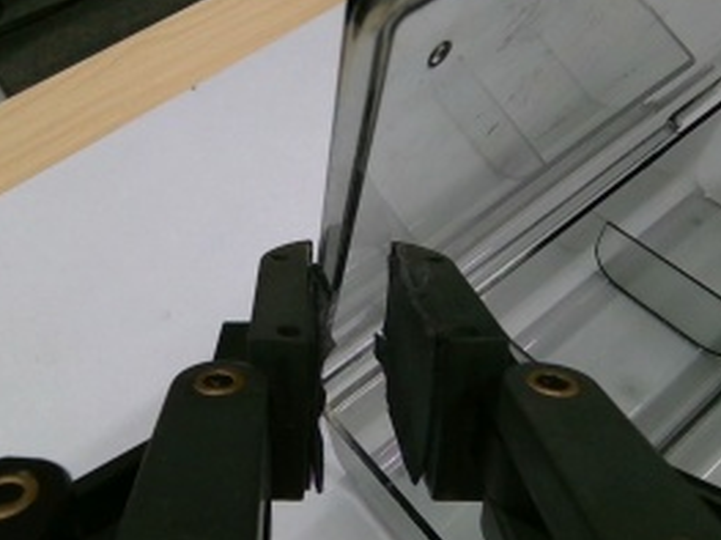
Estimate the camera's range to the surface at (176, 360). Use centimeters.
21.4 centimeters.
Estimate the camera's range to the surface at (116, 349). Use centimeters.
21.7 centimeters.
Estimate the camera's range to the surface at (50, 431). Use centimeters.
19.9 centimeters.
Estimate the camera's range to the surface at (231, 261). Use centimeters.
23.8 centimeters.
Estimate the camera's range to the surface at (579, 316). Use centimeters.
21.7 centimeters.
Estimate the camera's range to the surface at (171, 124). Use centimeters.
28.7 centimeters.
